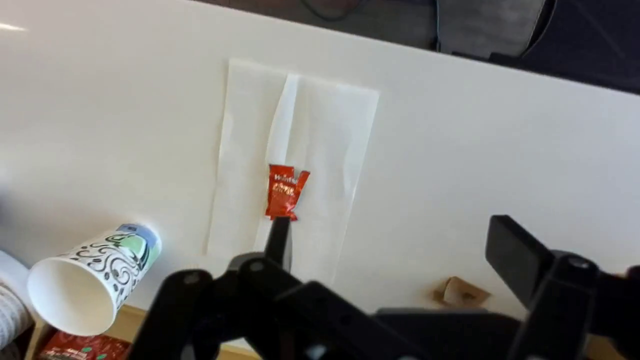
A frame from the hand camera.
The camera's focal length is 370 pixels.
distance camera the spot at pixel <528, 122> 35.4 centimetres.
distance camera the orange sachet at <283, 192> 40.6 centimetres.
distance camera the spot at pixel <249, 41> 35.9 centimetres.
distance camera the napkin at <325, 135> 38.3 centimetres.
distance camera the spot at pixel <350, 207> 40.9 centimetres.
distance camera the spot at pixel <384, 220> 41.0 centimetres.
